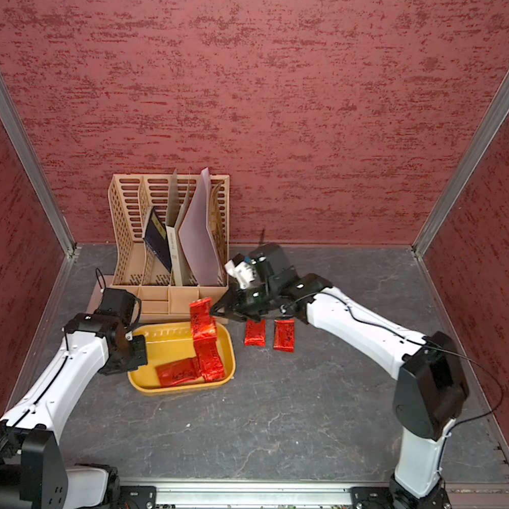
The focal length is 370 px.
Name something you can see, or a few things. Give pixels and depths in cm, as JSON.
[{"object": "dark blue book", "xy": [156, 235], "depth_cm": 101.6}, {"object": "purple folder", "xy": [196, 235], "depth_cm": 96.7}]
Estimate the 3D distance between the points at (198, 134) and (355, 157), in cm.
43.5
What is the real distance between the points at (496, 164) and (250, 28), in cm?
69.3
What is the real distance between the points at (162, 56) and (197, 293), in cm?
57.0
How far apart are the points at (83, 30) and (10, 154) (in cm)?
36.9
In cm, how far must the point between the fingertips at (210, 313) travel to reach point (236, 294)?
10.5
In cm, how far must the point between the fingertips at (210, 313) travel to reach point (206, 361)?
14.1
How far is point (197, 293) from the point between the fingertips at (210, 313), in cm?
18.1
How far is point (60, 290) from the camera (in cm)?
115.9
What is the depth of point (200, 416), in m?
0.877
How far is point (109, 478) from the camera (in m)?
0.662
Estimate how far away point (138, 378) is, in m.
0.865
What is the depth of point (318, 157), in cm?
101.4
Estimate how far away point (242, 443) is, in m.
0.840
